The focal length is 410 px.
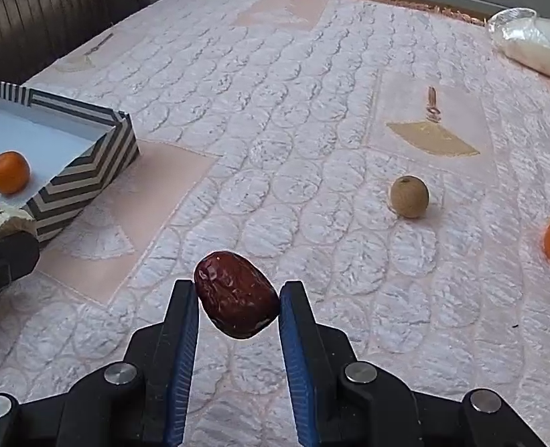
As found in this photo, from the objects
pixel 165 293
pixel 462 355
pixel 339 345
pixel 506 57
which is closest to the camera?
pixel 339 345

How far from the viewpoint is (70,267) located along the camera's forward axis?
220 mm

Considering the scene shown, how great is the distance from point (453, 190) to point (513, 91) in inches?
7.68

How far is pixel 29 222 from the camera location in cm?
15.0

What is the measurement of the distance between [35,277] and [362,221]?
19.9cm

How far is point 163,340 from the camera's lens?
92mm

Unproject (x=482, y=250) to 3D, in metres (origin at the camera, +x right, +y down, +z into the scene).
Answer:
(0.127, 0.018, 0.230)

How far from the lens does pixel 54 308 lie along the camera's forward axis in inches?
7.89

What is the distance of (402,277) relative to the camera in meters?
0.22

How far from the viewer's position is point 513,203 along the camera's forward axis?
25.4 centimetres

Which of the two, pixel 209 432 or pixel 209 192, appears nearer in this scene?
pixel 209 432

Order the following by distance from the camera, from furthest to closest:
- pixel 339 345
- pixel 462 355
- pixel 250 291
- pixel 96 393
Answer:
1. pixel 462 355
2. pixel 250 291
3. pixel 339 345
4. pixel 96 393

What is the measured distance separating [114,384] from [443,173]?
263 mm

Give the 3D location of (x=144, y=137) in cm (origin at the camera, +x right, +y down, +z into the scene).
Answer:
(-10.2, -6.7, 30.7)

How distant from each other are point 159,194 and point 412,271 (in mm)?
163

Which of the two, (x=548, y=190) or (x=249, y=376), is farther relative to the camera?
(x=548, y=190)

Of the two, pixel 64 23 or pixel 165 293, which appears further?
pixel 64 23

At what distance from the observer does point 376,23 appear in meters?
0.47

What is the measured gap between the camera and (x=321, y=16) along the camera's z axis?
48.0 cm

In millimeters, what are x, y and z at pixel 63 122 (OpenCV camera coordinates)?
(-174, -82, 302)

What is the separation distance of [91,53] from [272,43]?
217 millimetres

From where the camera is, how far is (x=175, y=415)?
75 mm

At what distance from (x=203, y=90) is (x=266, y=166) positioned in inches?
4.76
